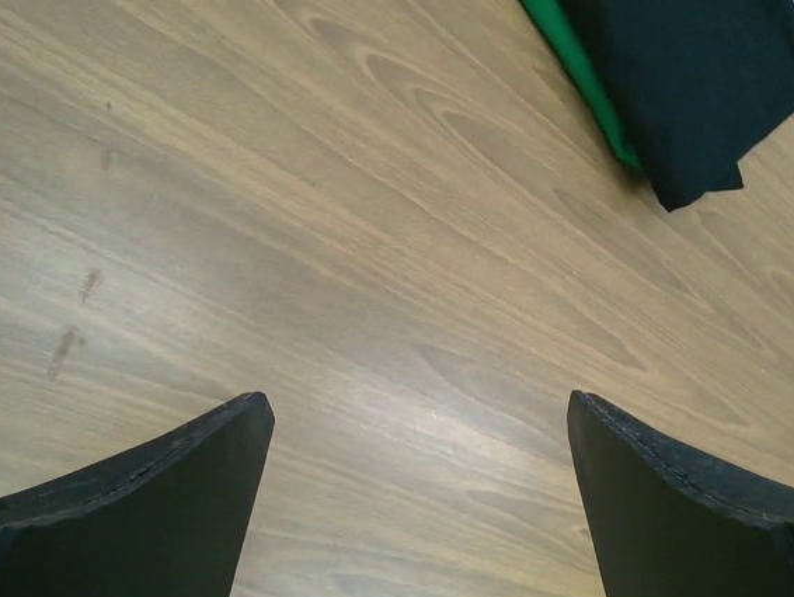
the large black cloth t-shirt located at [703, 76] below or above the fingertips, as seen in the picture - Above.
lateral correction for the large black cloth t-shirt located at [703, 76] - Right.
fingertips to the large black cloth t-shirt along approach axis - 0.325 m.
